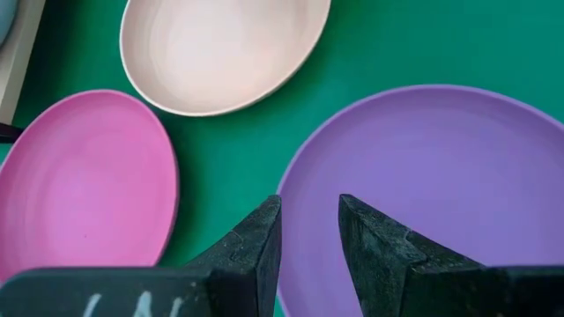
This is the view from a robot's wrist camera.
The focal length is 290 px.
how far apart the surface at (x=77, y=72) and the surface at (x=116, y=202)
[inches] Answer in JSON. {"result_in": 6.3}
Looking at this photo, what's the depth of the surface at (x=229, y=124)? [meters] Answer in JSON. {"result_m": 0.243}
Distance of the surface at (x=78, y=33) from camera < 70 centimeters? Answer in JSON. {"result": true}
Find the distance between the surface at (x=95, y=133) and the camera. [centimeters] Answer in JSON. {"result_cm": 27.3}
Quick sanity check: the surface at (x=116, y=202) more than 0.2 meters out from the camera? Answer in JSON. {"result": true}
